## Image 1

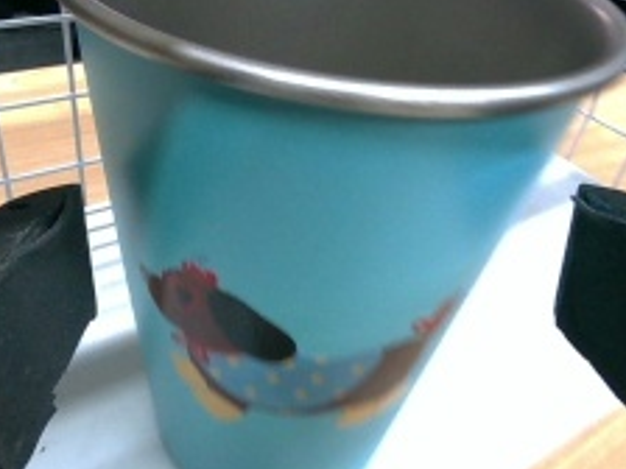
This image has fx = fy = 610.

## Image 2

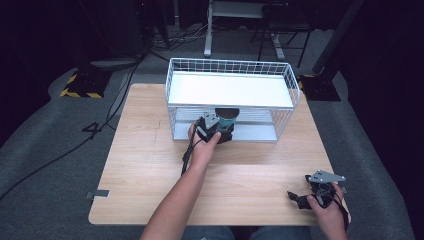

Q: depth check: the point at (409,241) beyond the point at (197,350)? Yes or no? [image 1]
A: no
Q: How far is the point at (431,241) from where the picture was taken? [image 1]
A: 87 millimeters
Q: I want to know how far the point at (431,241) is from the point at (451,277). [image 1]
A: 13 millimeters
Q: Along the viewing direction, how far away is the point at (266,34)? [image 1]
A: 136 millimeters
